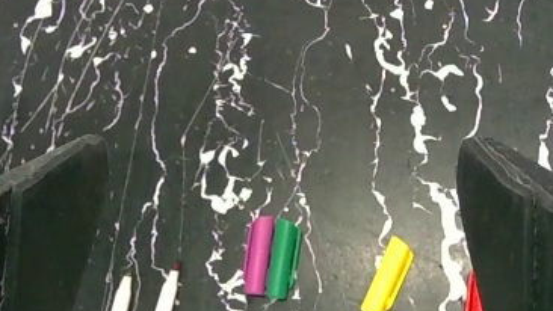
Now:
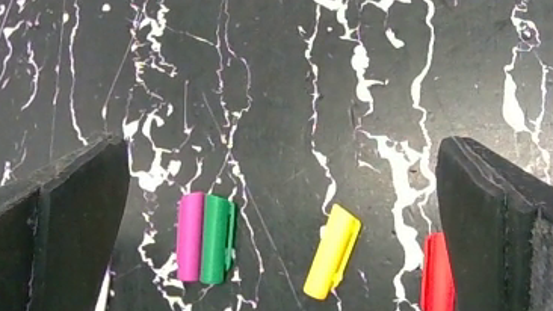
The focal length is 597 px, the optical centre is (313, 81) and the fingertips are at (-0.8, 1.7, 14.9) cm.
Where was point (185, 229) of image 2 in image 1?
[254, 248]
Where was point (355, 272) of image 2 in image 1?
[405, 299]
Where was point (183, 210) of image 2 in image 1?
[253, 231]
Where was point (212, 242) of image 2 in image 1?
[279, 262]
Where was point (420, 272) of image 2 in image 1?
[463, 302]
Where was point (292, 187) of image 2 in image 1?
[352, 220]
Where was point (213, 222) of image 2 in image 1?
[282, 244]
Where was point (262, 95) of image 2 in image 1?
[330, 139]
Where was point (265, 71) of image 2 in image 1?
[334, 119]
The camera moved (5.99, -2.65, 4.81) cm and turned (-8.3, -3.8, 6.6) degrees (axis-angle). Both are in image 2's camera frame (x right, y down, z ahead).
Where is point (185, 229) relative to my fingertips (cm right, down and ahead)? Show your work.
Match in image 1: (254, 248)
Lens distortion: small
Without the rotation = (254, 248) rotated by (8.3, 3.8, -6.6) degrees = (309, 161)
Parallax in x = 309 - 185 = 124 px
Pixels from centre = 309 - 313 = -4 px
Depth = (focal length * move right - pixels from centre * move ahead) / parallax = (597 * 5.99 - (-4) * 4.81) / 124 = (3576.03 - (-19.24)) / 124 = 3595.27 / 124 = 29.0 cm
Right of the camera = (x - centre x) * depth / focal length = (185 - 313) * 29.0 / 597 = -6.2 cm
Down from the camera = (y - centre y) * depth / focal length = (229 - 81) * 29.0 / 597 = 7.2 cm
Offset = (right, down, depth) - fingertips = (-6.2, 7.2, 29.0) - (-0.8, 1.7, 14.9) = (-5.4, 5.5, 14.1) cm
Is that point where the fingertips would close? no
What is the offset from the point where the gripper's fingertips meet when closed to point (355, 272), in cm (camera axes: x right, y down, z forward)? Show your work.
Match in image 1: (405, 299)
Lens distortion: small
Without the rotation = (405, 299) rotated by (8.3, 3.8, -6.6) degrees = (461, 194)
Parallax in x = 461 - 355 = 106 px
Pixels from centre = 461 - 313 = 148 px
Depth = (focal length * move right - pixels from centre * move ahead) / parallax = (597 * 5.99 - 148 * 4.81) / 106 = (3576.03 - 711.88) / 106 = 2864.15 / 106 = 27.0 cm
Right of the camera = (x - centre x) * depth / focal length = (355 - 313) * 27.0 / 597 = 1.9 cm
Down from the camera = (y - centre y) * depth / focal length = (272 - 81) * 27.0 / 597 = 8.6 cm
Offset = (right, down, depth) - fingertips = (1.9, 8.6, 27.0) - (-0.8, 1.7, 14.9) = (2.7, 6.9, 12.1) cm
Is that point where the fingertips would close? no
